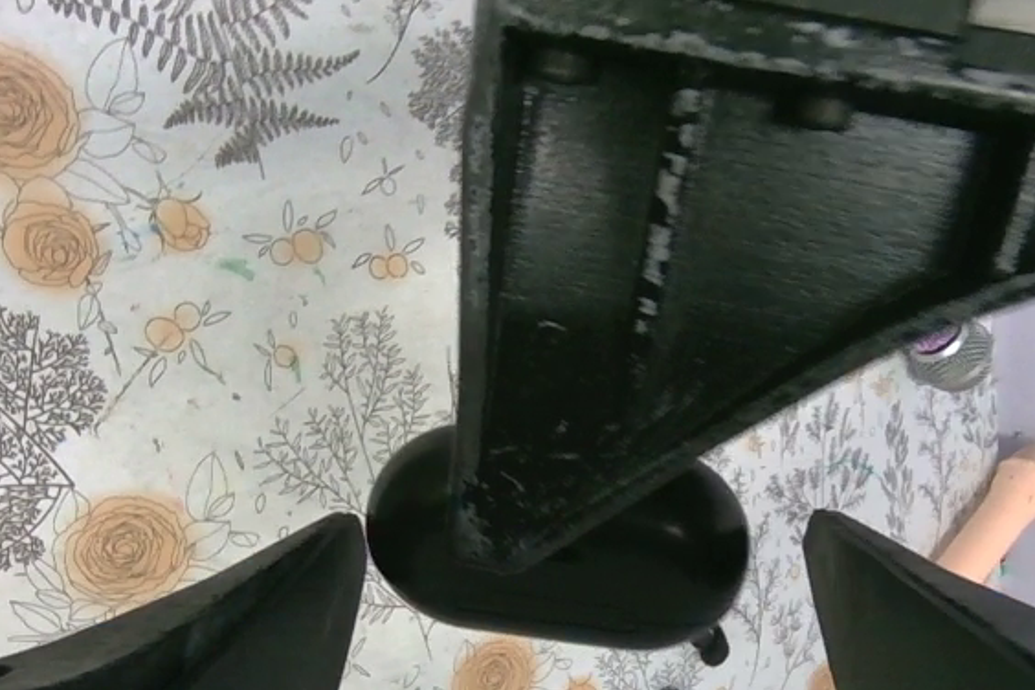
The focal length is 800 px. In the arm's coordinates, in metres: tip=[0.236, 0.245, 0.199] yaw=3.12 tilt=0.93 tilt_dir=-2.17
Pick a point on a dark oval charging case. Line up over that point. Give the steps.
Dark oval charging case: at (665, 577)
Spot straight below the gripper: (583, 528)
Gap right in the picture ≈ 0.000 m
Gap up in the picture ≈ -0.004 m
Picture right, in the arm's axes = (cos(yaw), sin(yaw)) = (cos(3.12), sin(3.12)) = (-1.000, 0.022)
Picture up, in the arm's axes = (-sin(yaw), cos(yaw)) = (-0.022, -1.000)
Move = gap right × picture right + gap up × picture up = 0.000 × (-1.000, 0.022) + (-0.004) × (-0.022, -1.000) = (0.000, 0.004) m
Target = tip + move = (0.236, 0.245) + (0.000, 0.004) = (0.236, 0.249) m
Distance to move = √(0.000² + 0.004²) = 0.004 m
Lined up already (within 0.02 m)? 0.004 < 0.02, so yes
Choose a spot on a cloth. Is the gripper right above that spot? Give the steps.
Cloth: at (79, 257)
Spot straight below the gripper: (583, 528)
Gap right in the picture ≈ -0.066 m
Gap up in the picture ≈ 0.061 m
Picture right, in the arm's axes = (cos(yaw), sin(yaw)) = (cos(3.12), sin(3.12)) = (-1.000, 0.022)
Picture up, in the arm's axes = (-sin(yaw), cos(yaw)) = (-0.022, -1.000)
Move = gap right × picture right + gap up × picture up = -0.066 × (-1.000, 0.022) + 0.061 × (-0.022, -1.000) = (0.065, -0.062) m
Target = tip + move = (0.236, 0.245) + (0.065, -0.062) = (0.301, 0.183) m
Distance to move = √(0.065² + (-0.062)²) = 0.090 m
Lined up (within 0.02 m)? 0.090 ≥ 0.02, so no
